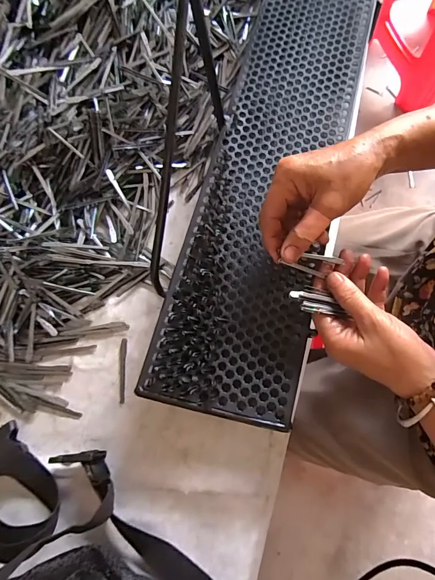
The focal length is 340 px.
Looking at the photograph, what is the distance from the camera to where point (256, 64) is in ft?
1.253

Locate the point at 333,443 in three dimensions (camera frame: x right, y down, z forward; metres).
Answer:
(0.149, 0.183, 0.419)

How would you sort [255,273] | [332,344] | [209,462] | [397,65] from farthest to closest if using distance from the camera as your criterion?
1. [397,65]
2. [209,462]
3. [255,273]
4. [332,344]

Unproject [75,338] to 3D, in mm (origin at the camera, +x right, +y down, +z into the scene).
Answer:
(-146, 47, 428)

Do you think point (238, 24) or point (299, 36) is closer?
point (299, 36)

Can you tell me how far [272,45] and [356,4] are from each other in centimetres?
12.6

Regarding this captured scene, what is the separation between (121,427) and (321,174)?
32.9 centimetres

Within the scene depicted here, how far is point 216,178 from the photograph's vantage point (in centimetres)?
36.2

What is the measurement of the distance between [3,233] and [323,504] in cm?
94.9

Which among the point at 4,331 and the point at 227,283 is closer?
the point at 227,283

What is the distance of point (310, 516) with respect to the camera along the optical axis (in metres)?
0.906

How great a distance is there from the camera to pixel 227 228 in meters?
0.350

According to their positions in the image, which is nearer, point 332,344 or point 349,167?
point 349,167

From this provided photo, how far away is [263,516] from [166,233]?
0.319m

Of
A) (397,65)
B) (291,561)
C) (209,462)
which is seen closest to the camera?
(209,462)

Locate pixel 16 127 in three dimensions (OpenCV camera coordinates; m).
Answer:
(-0.221, -0.193, 0.432)

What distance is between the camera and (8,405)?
429mm

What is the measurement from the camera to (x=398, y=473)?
0.377 m

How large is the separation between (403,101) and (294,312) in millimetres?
1145

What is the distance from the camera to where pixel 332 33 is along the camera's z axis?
14.68 inches

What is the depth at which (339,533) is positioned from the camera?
0.884 m

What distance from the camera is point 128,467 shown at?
1.290ft

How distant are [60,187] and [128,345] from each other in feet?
0.690
